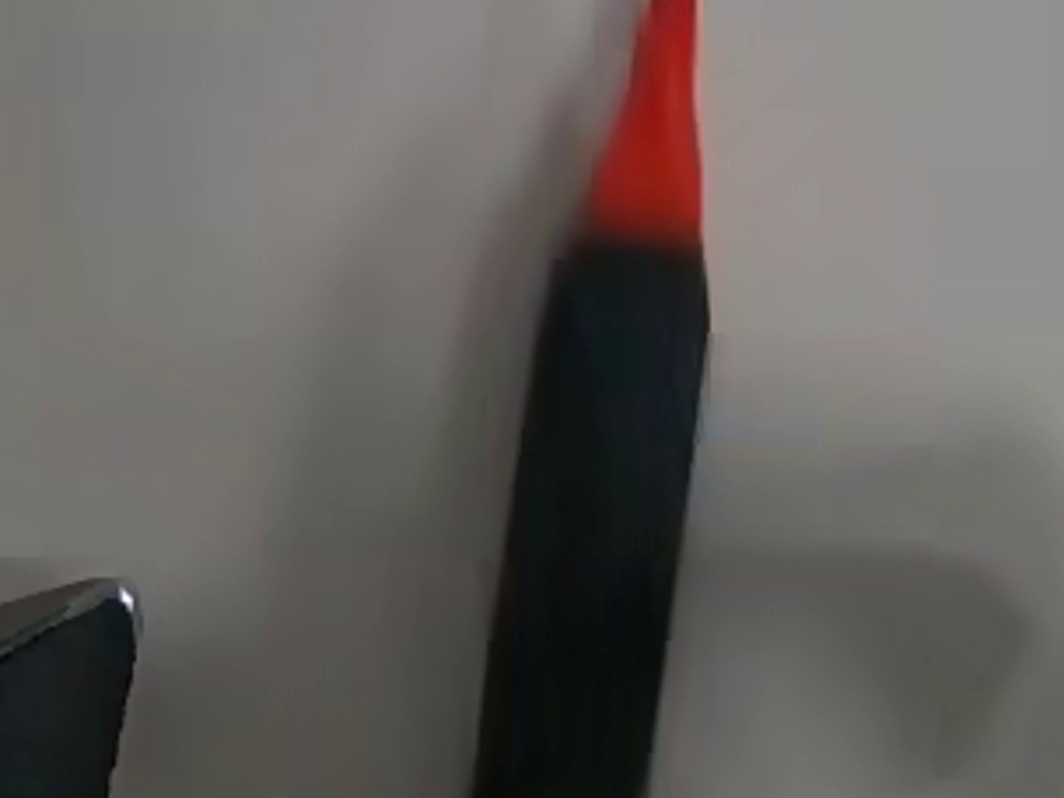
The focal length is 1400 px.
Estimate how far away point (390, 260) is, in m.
0.103
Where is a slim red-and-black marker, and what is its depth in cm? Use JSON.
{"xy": [589, 533], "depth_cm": 10.0}
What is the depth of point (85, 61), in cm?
10.3
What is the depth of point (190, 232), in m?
0.102
